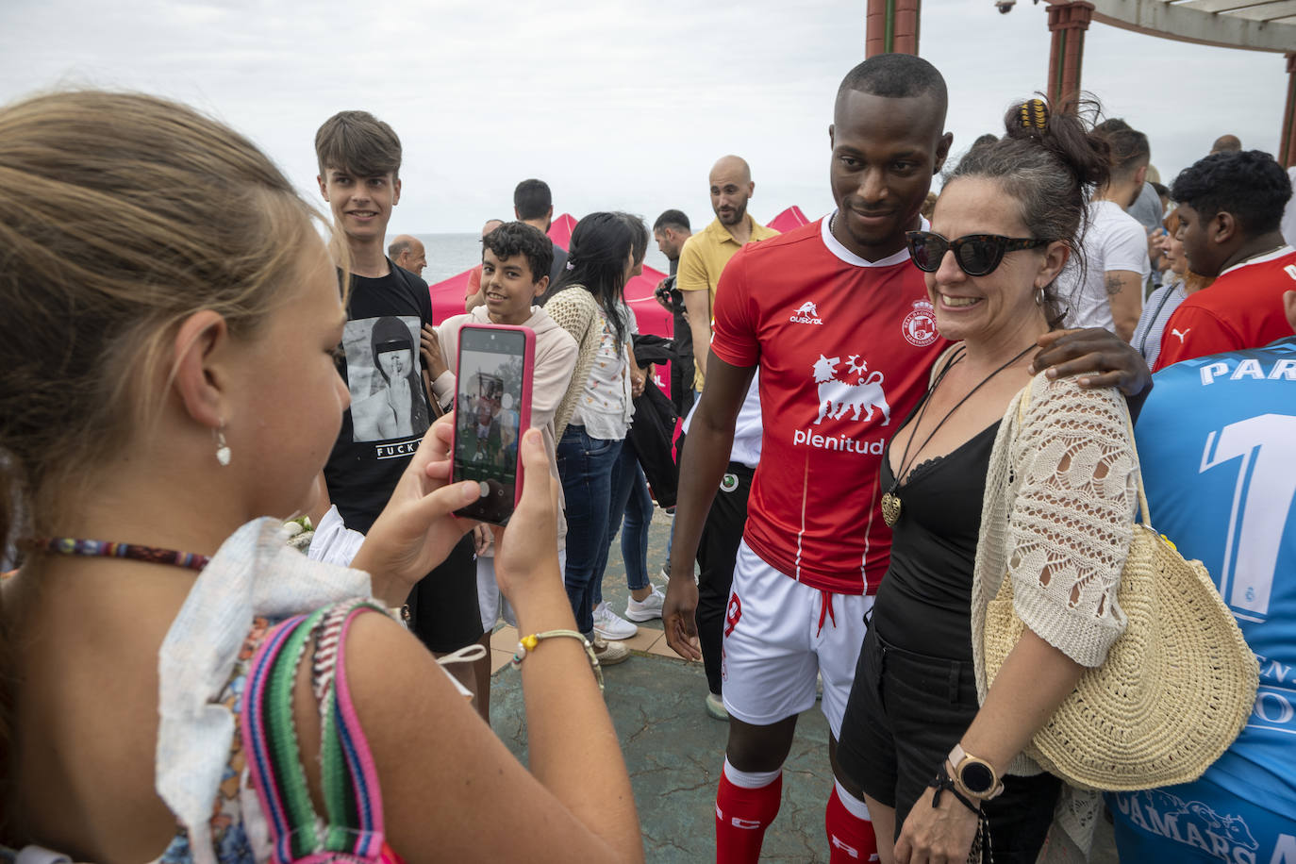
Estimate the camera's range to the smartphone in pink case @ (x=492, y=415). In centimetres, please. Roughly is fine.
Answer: 82 cm
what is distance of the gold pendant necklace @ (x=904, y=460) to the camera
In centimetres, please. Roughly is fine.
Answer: 102 cm
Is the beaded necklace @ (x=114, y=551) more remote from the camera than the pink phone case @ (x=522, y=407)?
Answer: no
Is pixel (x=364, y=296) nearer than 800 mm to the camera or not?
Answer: no
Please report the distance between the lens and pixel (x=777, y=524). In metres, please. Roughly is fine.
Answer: 1.20 m
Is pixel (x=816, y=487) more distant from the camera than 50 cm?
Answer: yes
